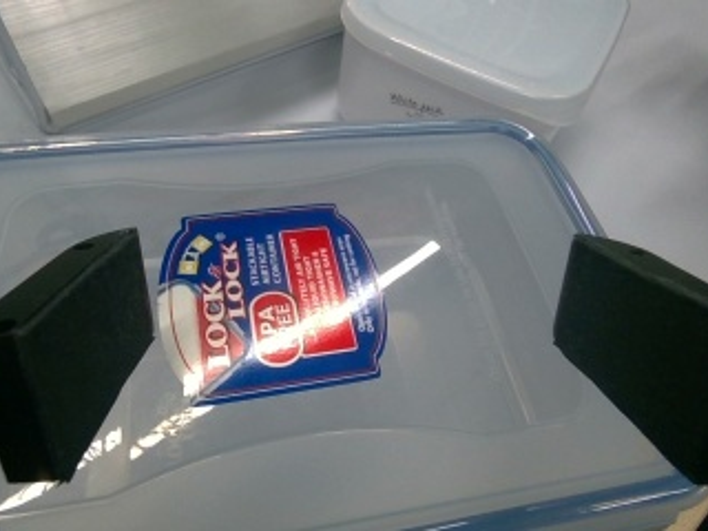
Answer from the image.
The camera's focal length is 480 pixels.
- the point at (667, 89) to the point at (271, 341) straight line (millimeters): 330
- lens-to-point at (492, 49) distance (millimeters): 201
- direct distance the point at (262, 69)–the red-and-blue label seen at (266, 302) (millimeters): 200
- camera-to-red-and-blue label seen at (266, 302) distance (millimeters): 116
